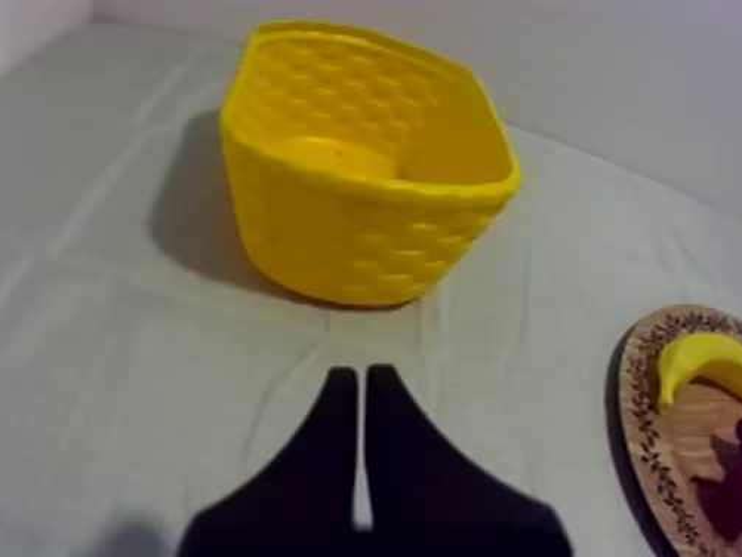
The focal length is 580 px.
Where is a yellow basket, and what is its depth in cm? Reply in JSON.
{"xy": [382, 214], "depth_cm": 31.2}
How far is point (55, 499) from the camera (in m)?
0.243
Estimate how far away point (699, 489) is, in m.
0.337
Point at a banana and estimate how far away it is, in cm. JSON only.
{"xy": [704, 354], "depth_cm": 39.9}
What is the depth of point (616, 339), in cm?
44.1
